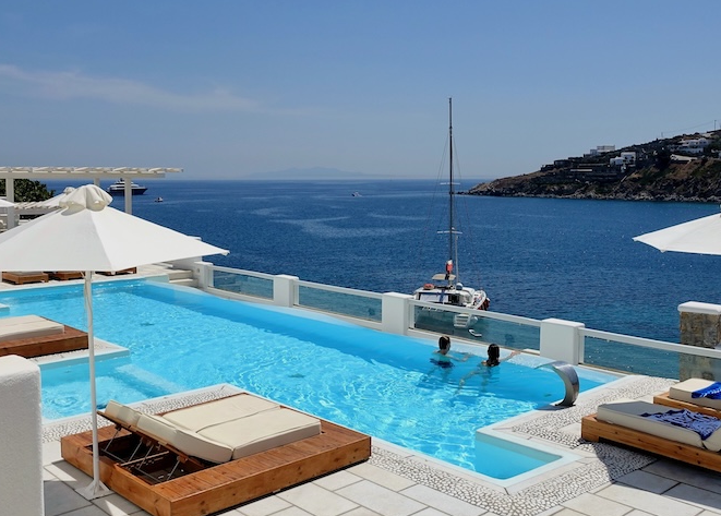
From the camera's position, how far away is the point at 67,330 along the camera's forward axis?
38.2 ft

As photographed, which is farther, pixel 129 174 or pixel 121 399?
pixel 129 174

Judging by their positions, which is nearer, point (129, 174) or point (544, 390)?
point (544, 390)

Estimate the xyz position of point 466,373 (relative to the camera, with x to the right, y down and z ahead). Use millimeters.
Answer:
(1621, 1777, 11000)

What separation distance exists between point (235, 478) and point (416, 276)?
43.1 metres

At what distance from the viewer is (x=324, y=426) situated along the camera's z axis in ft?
22.4

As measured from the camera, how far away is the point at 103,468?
19.3 feet

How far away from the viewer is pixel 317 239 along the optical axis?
73743 mm

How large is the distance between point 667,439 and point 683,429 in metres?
0.17

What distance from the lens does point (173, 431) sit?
5918 mm

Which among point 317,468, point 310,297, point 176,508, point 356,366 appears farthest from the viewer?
point 310,297

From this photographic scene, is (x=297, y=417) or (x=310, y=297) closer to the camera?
(x=297, y=417)

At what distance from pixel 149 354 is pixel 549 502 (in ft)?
27.0

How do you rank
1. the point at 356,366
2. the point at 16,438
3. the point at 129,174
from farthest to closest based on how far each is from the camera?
the point at 129,174 → the point at 356,366 → the point at 16,438

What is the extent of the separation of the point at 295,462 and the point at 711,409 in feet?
14.9

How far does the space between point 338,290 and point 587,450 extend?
7.42 metres

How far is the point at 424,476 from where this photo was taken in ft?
20.4

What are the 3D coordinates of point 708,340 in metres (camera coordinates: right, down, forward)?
(4.78, 1.13, 9.92)

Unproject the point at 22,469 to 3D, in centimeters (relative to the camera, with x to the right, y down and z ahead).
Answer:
(-169, 105, 350)

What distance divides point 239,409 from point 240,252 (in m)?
58.0

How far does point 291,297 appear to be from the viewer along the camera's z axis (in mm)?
14827

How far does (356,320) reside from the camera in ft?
44.7

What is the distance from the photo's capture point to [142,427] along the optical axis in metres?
6.09
